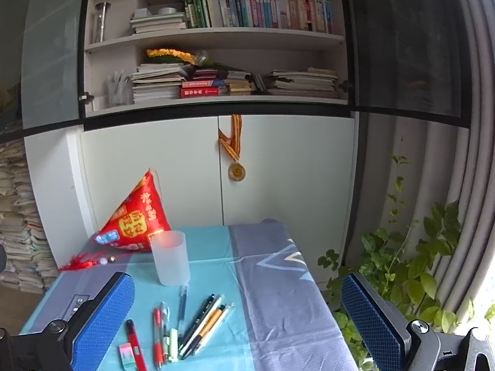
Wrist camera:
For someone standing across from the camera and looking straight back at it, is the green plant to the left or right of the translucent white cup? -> left
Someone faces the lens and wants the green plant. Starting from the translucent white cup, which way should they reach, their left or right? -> left
